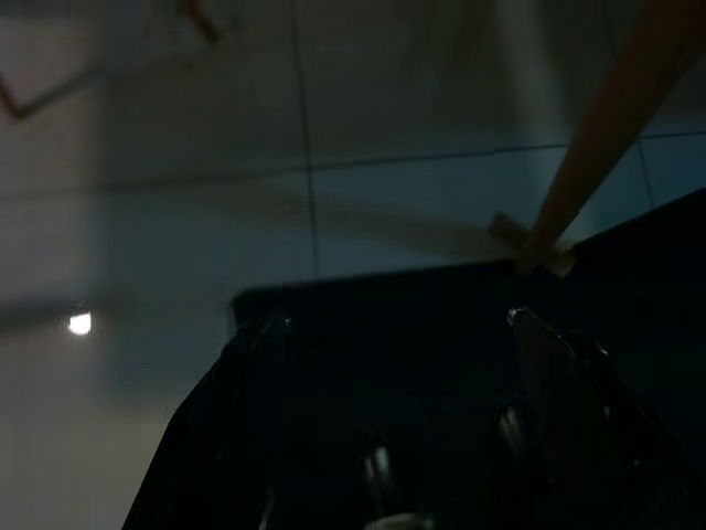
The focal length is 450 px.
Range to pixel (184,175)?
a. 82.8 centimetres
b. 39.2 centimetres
a. 82.8 centimetres
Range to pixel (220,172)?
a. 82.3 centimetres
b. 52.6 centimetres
a. 82.3 centimetres
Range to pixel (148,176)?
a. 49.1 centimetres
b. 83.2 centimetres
b. 83.2 centimetres
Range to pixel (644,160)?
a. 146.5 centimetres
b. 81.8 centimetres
b. 81.8 centimetres
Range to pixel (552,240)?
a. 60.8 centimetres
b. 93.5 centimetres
a. 60.8 centimetres
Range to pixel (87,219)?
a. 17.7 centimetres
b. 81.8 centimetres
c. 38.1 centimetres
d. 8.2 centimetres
b. 81.8 centimetres
